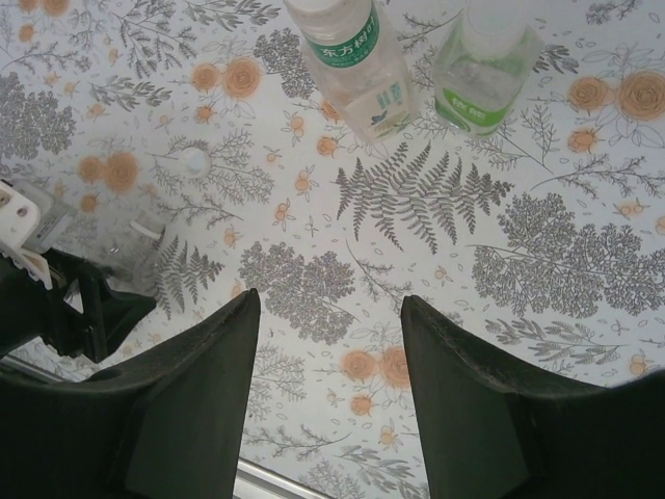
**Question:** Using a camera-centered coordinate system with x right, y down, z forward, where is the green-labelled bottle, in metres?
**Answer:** [0.087, -0.104, 0.236]

